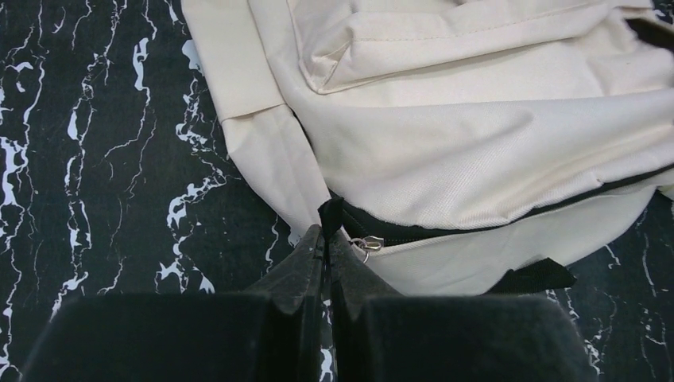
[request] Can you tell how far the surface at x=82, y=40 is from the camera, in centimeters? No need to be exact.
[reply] 32 cm
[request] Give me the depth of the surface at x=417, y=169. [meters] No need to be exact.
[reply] 0.20 m
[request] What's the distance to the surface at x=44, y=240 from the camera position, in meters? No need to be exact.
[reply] 0.30 m
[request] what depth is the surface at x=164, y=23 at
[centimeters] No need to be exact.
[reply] 32 cm
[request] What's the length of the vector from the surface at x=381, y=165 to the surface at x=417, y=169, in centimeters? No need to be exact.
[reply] 2 cm
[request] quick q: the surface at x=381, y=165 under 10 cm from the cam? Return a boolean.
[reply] false
